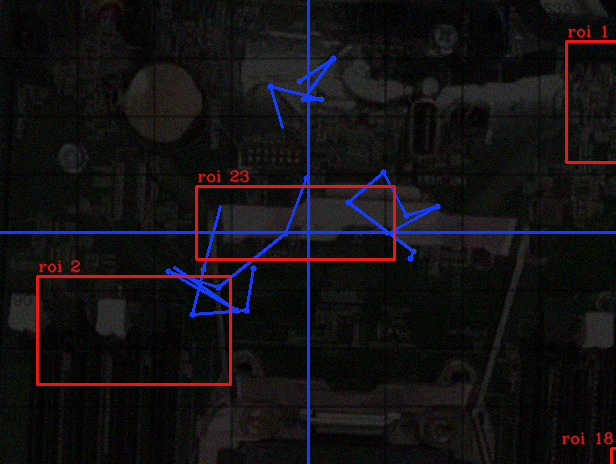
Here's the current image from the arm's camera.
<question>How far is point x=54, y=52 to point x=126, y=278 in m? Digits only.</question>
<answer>0.057</answer>
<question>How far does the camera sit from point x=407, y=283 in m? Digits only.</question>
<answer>0.182</answer>
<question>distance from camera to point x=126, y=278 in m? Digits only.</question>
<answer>0.184</answer>
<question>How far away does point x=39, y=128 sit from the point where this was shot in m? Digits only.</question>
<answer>0.187</answer>
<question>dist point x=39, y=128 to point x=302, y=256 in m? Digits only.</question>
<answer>0.076</answer>
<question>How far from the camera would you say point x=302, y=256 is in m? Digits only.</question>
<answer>0.183</answer>
